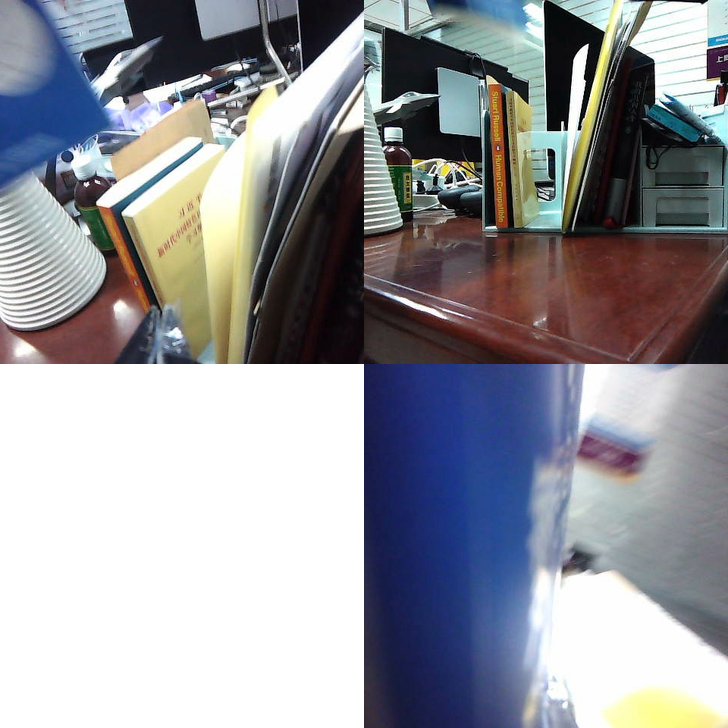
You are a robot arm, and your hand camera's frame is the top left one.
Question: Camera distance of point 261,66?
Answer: Around 107.9 centimeters.

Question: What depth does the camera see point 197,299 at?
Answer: Maybe 37.2 centimeters.

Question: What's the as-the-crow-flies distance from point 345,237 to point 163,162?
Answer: Best guess: 18.5 centimeters.

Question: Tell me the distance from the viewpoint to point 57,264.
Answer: Approximately 48.0 centimeters.

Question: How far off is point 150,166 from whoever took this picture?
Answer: Point 150,166 sits about 34.2 centimeters away.

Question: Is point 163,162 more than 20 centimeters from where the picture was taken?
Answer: yes

